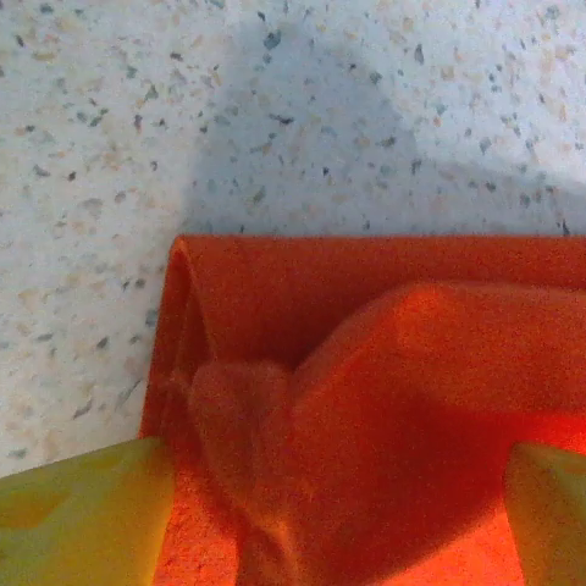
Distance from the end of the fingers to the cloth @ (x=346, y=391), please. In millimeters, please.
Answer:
18 millimeters.
